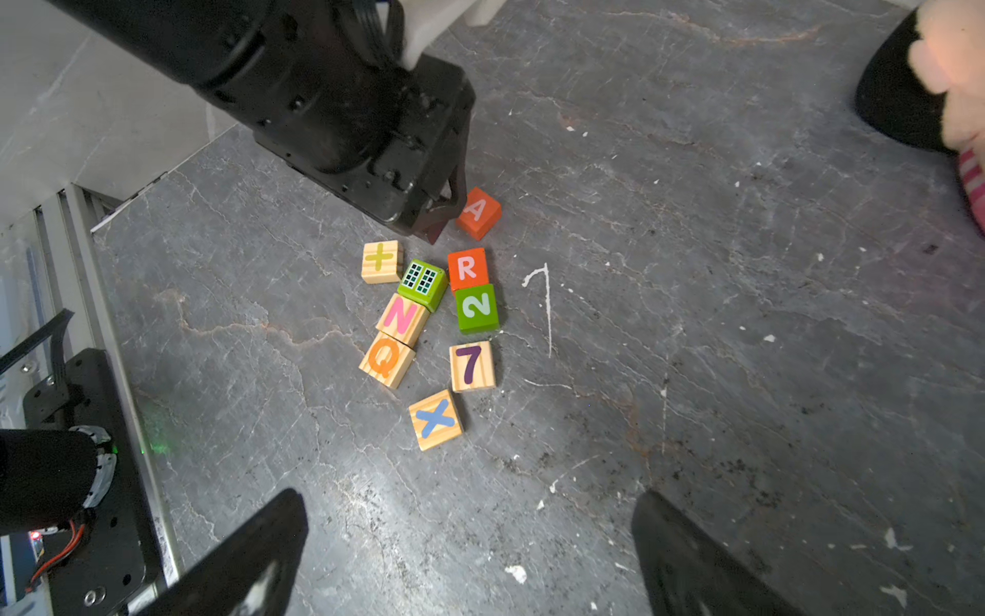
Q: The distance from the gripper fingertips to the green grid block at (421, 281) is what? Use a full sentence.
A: The gap from the gripper tips to the green grid block at (421, 281) is around 185 millimeters.
